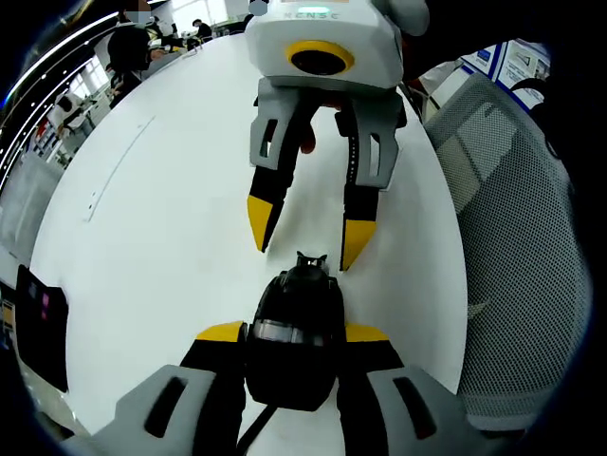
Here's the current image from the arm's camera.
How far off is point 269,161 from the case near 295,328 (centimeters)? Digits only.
10.7

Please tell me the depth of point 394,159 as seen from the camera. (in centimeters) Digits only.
11.2

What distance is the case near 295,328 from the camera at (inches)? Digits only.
3.1

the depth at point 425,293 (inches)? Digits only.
6.5

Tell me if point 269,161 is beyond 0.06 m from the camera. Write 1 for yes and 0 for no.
1

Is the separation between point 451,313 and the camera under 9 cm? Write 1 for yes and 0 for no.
0

